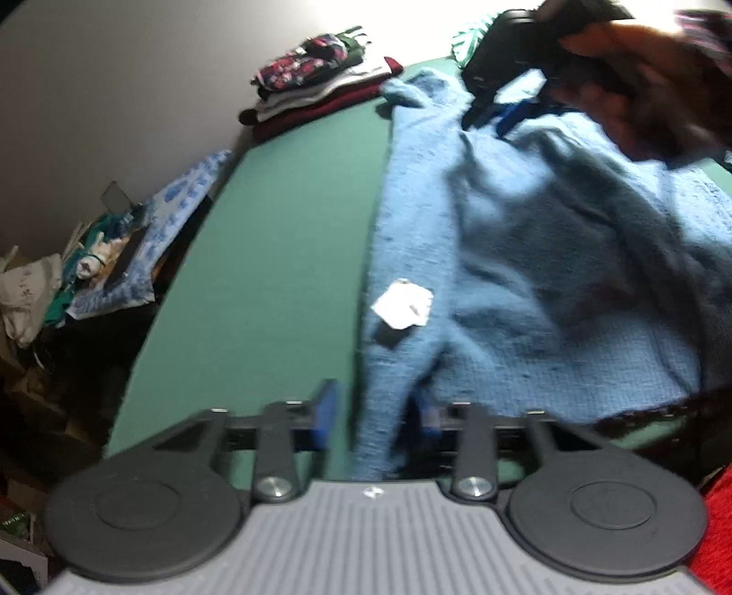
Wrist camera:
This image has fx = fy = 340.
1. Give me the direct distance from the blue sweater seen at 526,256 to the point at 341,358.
Looks like 5.4 inches.
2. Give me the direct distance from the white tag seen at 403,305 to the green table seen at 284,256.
Looks like 6.2 inches.
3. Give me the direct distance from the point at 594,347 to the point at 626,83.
Looks like 6.5 inches.
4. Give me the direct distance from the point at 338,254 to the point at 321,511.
Looks like 9.1 inches.
